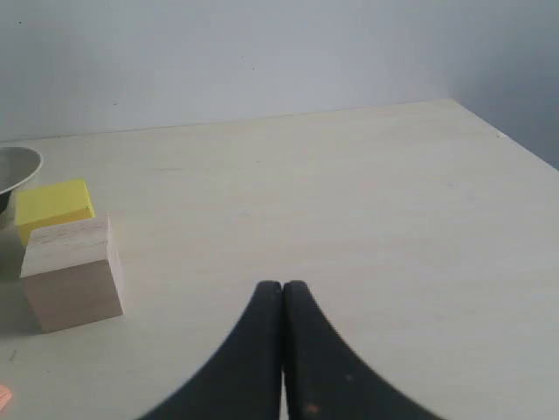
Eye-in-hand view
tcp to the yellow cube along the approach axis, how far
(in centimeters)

About 26.2 cm.

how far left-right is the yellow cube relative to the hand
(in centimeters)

Close to 19.5 cm left.

